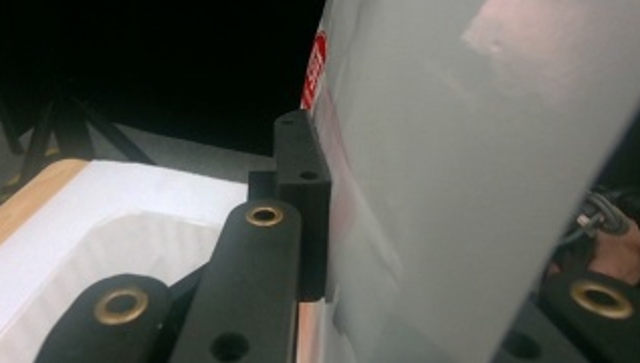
range the tub at (108,251) to the spot at (15,21) ... 118.6 cm
line length the spot at (95,87) to the spot at (295,178) ... 136.1 cm
the tub at (108,251) depth (from camera) ... 29.2 cm
depth reading for the spot at (95,87) ... 124.0 cm
distance from camera to the spot at (15,21) ... 111.5 cm
camera range to the spot at (15,89) ... 119.4 cm
real distance the spot at (144,329) to the spot at (184,263) ... 26.8 cm
